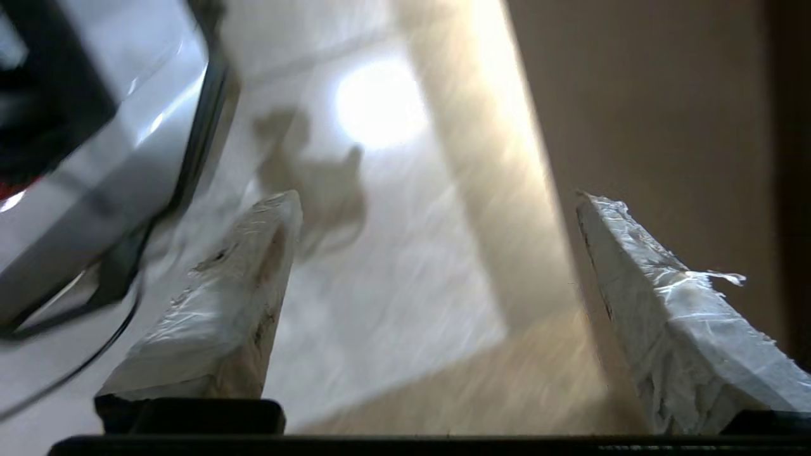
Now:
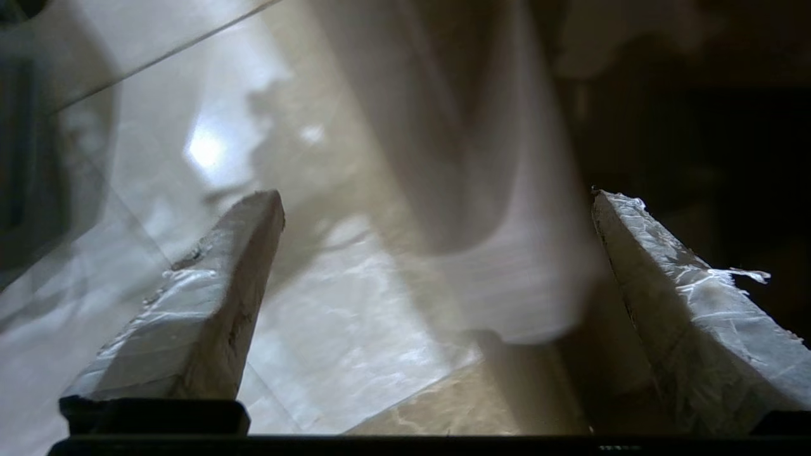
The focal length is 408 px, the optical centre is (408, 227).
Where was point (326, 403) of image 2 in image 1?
[357, 365]
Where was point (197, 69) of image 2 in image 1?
[301, 86]
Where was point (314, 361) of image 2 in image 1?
[353, 327]
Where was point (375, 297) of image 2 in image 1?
[408, 278]
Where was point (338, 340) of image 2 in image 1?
[374, 311]
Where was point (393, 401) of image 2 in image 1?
[412, 371]
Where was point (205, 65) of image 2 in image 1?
[307, 84]
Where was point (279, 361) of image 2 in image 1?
[325, 324]
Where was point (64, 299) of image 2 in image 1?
[169, 252]
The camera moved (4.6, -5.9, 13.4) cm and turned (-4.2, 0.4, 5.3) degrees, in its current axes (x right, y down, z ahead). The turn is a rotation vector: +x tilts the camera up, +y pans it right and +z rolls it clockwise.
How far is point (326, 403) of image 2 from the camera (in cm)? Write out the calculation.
Same point in image 1: (357, 365)
Lens distortion: small
Corrected for the turn = (357, 365) rotated by (4.2, -0.4, -5.3) degrees = (367, 337)
Parallax in y = 337 - 403 = -66 px
Pixels from centre = 337 - 227 = 110 px
Depth = (focal length * move down - pixels from centre * move ahead) / parallax = (408 * (-5.9) - 110 * 13.4) / (-66) = (-2407.2 - 1474) / (-66) = -3881.2 / (-66) = 58.8 cm
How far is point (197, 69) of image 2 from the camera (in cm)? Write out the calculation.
Same point in image 1: (301, 86)
Lens distortion: small
Corrected for the turn = (301, 86) rotated by (4.2, -0.4, -5.3) degrees = (281, 62)
Parallax in x = 281 - 197 = 84 px
Pixels from centre = 281 - 408 = -127 px
Depth = (focal length * move right - pixels from centre * move ahead) / parallax = (408 * 4.6 - (-127) * 13.4) / 84 = (1876.8 - (-1701.8)) / 84 = 3578.6 / 84 = 42.6 cm
